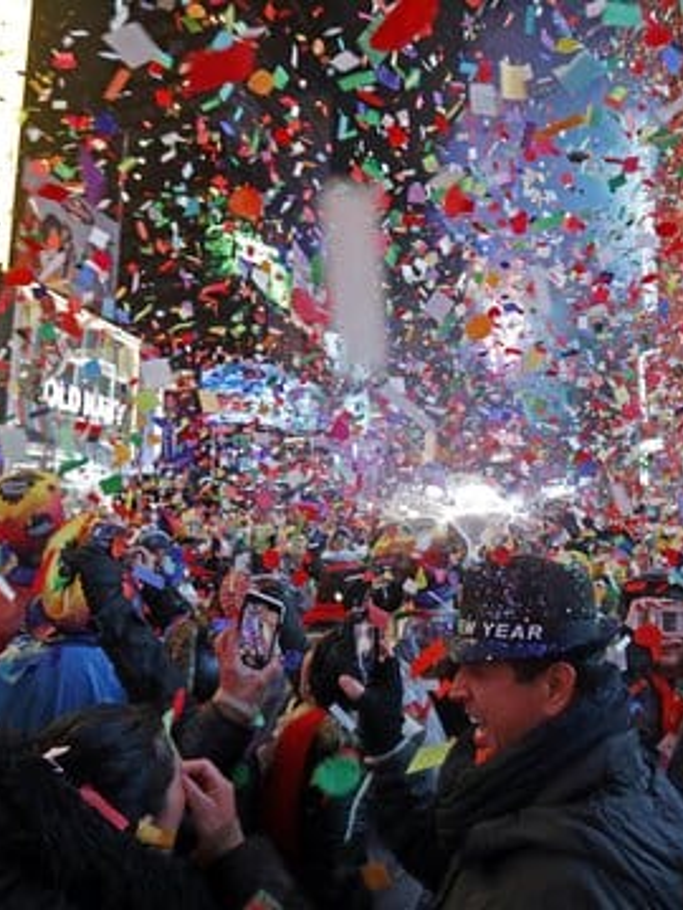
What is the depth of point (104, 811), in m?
1.50
